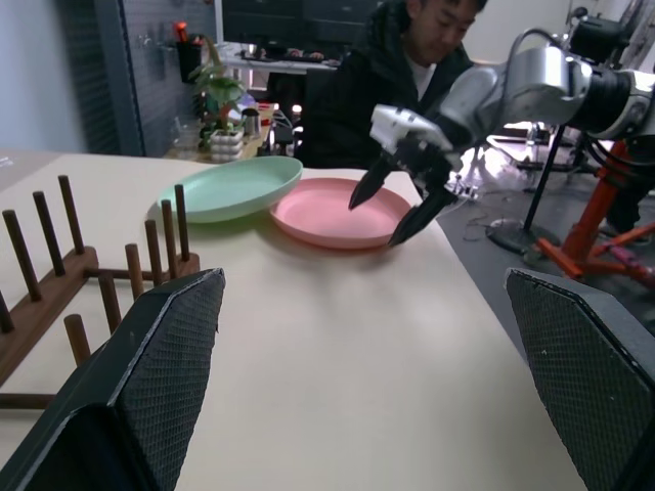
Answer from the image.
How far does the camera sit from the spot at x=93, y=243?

approximately 0.445 metres

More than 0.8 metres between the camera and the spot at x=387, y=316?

no

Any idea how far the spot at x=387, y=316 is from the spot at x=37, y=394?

approximately 0.272 metres

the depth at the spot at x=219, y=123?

approximately 1.323 metres

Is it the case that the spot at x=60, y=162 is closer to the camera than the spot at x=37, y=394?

no

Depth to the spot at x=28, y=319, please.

approximately 0.310 metres

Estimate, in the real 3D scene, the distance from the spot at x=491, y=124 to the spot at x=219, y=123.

approximately 1.092 metres

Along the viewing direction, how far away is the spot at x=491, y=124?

approximately 0.406 metres

